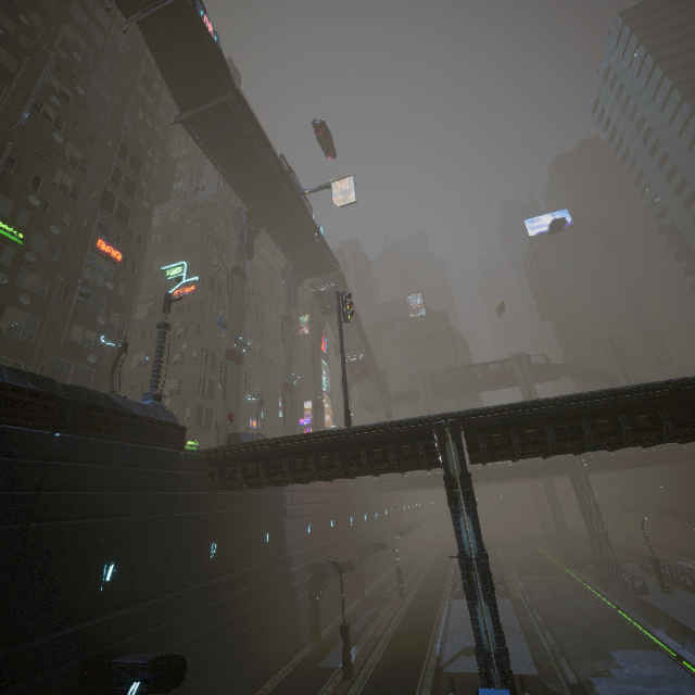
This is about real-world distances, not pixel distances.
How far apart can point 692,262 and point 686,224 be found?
5.99 meters

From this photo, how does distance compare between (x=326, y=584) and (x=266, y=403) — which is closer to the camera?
(x=326, y=584)

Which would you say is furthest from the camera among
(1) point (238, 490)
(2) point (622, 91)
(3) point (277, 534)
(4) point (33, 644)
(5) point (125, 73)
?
(2) point (622, 91)

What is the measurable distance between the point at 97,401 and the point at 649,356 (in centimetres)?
8579

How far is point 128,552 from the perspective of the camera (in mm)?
13781

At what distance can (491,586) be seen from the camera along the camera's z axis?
13359mm

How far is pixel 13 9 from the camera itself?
2522 cm

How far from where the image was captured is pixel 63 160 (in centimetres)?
2659

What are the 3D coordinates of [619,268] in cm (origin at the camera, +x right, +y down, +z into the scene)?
(5827, -1686, 7444)

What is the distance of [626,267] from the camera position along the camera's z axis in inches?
2918

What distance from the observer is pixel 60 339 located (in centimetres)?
2228

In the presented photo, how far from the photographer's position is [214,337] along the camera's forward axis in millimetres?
37469

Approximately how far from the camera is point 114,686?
10.8 metres

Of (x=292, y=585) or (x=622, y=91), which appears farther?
(x=622, y=91)

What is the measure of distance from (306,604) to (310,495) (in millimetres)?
7513

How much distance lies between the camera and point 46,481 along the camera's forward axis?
1140 cm

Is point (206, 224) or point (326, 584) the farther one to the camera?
point (206, 224)

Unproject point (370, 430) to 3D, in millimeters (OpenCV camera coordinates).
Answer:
(1159, 4124, 17250)

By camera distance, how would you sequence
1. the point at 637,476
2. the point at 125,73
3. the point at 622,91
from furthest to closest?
the point at 622,91 > the point at 637,476 > the point at 125,73

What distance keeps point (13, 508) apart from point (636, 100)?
90942 millimetres

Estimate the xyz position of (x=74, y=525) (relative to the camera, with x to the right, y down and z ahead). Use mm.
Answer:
(-9370, 6091, 11922)

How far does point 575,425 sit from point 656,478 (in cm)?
5350

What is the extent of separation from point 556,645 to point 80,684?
25831 mm
